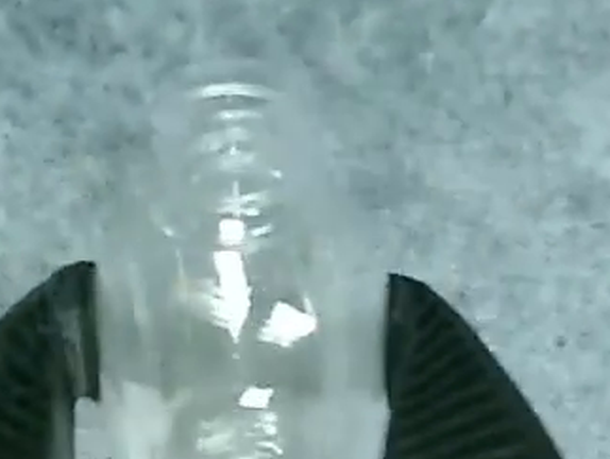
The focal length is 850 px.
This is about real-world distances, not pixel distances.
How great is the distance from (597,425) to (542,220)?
4.4cm

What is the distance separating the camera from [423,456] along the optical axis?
95 millimetres

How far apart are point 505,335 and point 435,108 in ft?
0.142

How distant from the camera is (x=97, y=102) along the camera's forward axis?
0.407 feet

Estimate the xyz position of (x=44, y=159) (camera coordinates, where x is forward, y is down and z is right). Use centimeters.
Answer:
(13.1, -1.1, -4.1)

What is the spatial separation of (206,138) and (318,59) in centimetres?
1.9

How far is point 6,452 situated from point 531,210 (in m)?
0.080

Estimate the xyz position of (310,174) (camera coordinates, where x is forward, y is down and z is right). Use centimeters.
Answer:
(12.2, -0.8, 0.1)

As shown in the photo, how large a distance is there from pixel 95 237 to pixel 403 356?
56mm

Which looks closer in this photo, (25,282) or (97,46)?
(97,46)

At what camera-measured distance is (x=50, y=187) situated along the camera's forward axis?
0.440 feet

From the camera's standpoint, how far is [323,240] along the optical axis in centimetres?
12.5

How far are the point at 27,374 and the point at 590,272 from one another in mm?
84

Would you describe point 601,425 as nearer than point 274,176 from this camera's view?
No

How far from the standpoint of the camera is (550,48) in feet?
0.375

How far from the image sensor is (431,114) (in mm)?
121

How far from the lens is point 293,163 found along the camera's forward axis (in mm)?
121

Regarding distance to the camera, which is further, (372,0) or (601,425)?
(601,425)

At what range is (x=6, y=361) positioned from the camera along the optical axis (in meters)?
0.103

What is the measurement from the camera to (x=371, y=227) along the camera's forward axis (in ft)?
0.423

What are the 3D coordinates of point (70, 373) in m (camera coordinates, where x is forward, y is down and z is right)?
(0.108, 0.018, -0.029)
